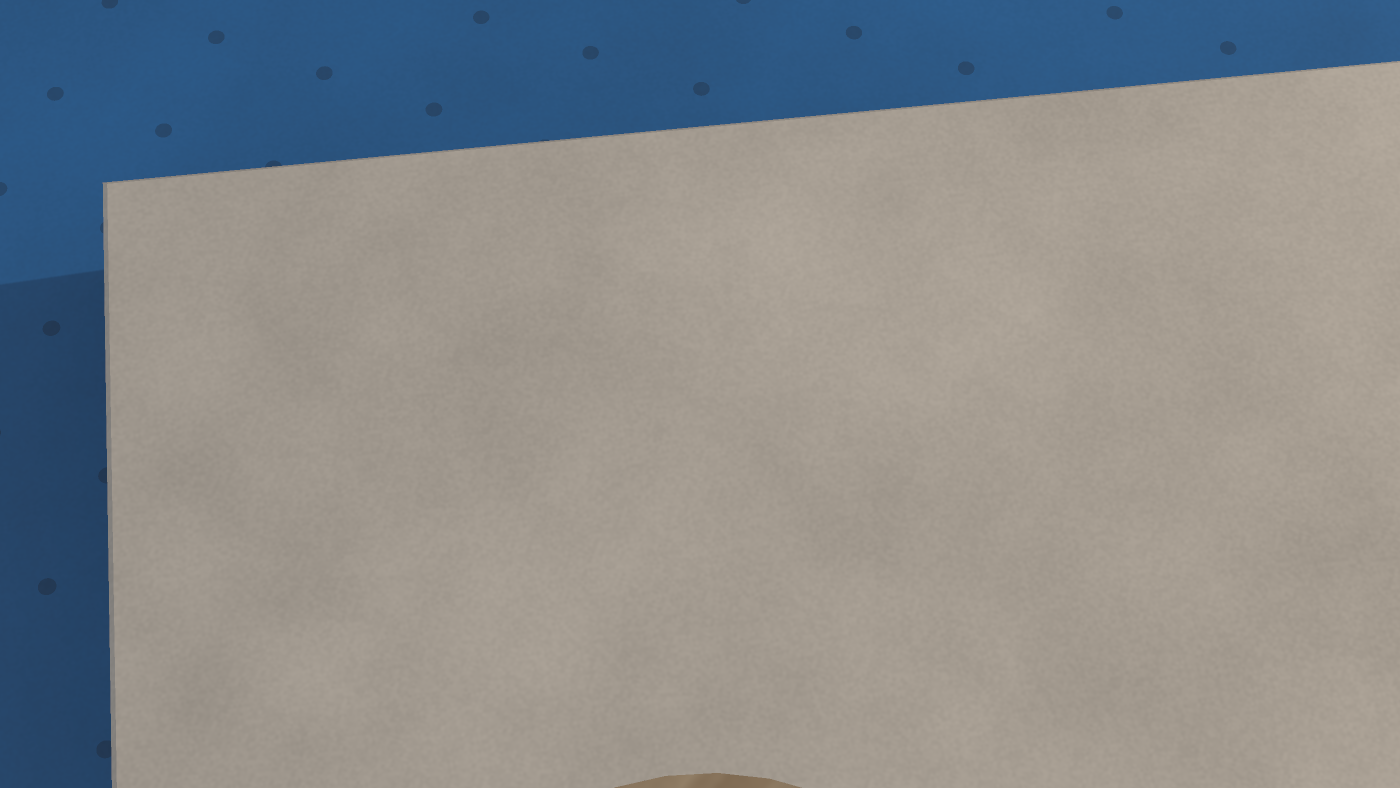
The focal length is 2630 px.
What's the camera's distance to the surface at 872,569? [meters]
=> 0.361 m
Between the surface at 135,319 and the surface at 106,135, how far is it? [meters]
=> 0.056 m
Please estimate how far the surface at 45,566 lies from the surface at 467,178. [meters]
=> 0.084 m
How far back from the lens is the surface at 467,178? [meters]
=> 0.389 m
what is distance of the surface at 135,319 to the camera
[meters]
=> 0.378 m
If I'm looking through this camera, how far away is the surface at 815,126? [meters]
=> 0.394 m
For this image, determine the depth of the surface at 45,566. [meters]
=> 0.388 m
